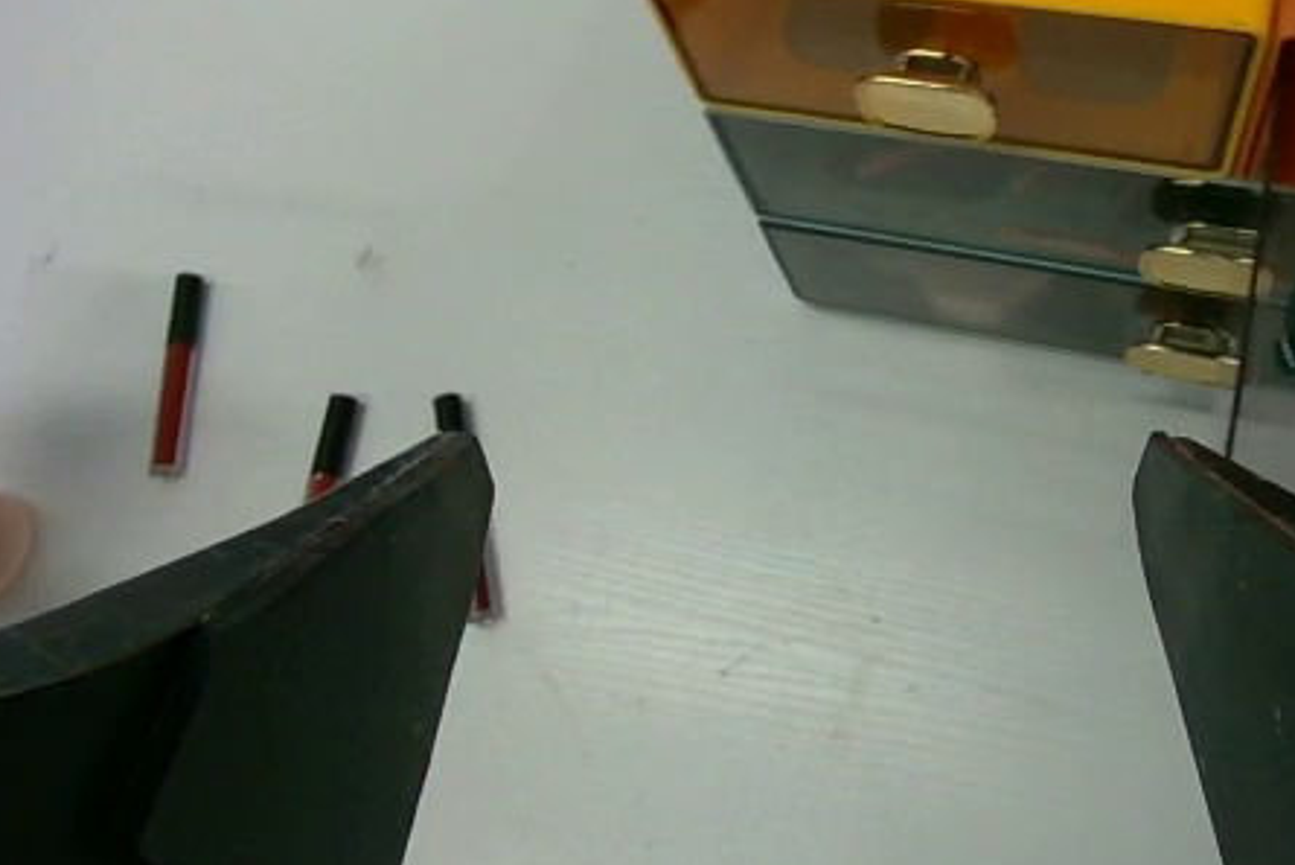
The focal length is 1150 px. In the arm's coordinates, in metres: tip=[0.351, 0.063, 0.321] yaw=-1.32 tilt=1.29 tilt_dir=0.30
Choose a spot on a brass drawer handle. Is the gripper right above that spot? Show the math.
Brass drawer handle: pixel (926, 94)
Where the gripper would land: (961, 694)
Gap right in the picture ≈ 0.012 m, ignoring height (the point only appears left of the landing spot because of the viewpoint)
Gap up in the picture ≈ 0.131 m
Picture right, in the arm's axes = (cos(yaw), sin(yaw)) = (cos(-1.32), sin(-1.32)) = (0.248, -0.969)
Picture up, in the arm's axes = (-sin(yaw), cos(yaw)) = (0.969, 0.248)
Move = gap right * picture right + gap up * picture up = 0.012 * (0.248, -0.969) + 0.131 * (0.969, 0.248) = (0.130, 0.021) m
Goal = tip + move = (0.351, 0.063) + (0.130, 0.021) = (0.481, 0.084) m
Length of the move = sqrt(0.130^2 + 0.021^2) = 0.132 m
Lined up (within 0.02 m)? 0.132 >= 0.02, so no
